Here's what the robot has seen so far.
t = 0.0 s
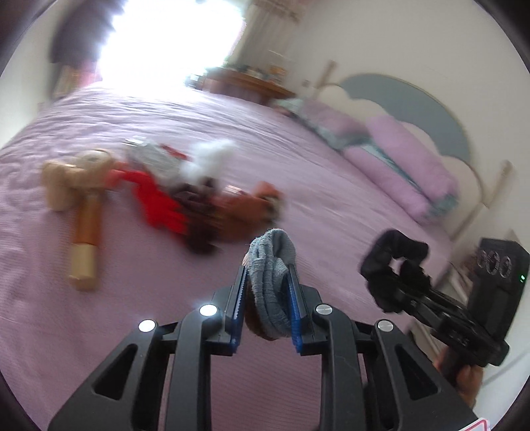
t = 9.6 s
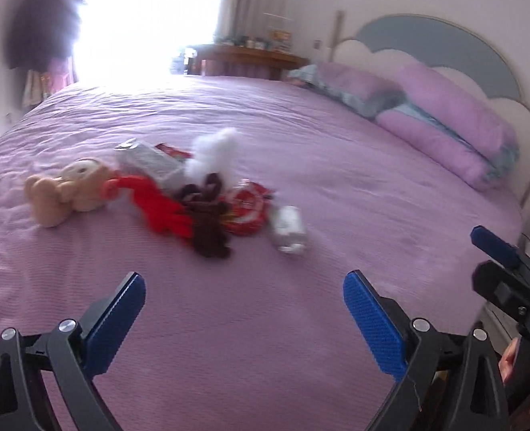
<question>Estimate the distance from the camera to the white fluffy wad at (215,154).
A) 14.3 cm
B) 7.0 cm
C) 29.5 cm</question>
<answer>C</answer>
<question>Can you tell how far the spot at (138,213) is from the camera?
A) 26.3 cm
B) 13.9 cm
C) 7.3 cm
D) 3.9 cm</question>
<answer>A</answer>
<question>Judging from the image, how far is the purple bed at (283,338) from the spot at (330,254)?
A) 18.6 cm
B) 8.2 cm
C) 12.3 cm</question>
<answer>C</answer>
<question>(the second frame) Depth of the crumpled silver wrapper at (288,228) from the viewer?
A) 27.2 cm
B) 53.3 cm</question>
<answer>A</answer>
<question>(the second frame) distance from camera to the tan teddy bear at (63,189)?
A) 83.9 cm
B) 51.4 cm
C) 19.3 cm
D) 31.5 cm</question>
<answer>C</answer>
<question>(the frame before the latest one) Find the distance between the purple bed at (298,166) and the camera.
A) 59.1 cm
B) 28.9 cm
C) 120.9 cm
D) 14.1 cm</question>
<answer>A</answer>
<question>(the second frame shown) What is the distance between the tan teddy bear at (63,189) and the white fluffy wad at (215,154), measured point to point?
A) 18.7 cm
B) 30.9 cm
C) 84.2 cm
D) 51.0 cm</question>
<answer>A</answer>
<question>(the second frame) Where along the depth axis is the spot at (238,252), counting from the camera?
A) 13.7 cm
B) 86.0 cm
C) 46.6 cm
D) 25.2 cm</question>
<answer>D</answer>
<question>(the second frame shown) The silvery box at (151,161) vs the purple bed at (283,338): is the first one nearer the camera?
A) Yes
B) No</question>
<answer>B</answer>
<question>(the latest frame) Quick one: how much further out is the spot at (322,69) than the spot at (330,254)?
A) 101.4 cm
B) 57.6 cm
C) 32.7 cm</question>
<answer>A</answer>
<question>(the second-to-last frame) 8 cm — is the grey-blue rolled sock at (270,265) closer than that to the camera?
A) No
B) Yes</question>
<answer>A</answer>
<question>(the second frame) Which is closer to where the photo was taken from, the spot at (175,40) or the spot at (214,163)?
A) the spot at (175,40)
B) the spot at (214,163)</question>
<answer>B</answer>
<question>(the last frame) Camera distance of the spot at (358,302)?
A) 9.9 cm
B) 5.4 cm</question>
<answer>A</answer>
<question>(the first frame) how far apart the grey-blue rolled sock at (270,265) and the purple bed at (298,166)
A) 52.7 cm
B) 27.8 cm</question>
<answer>A</answer>
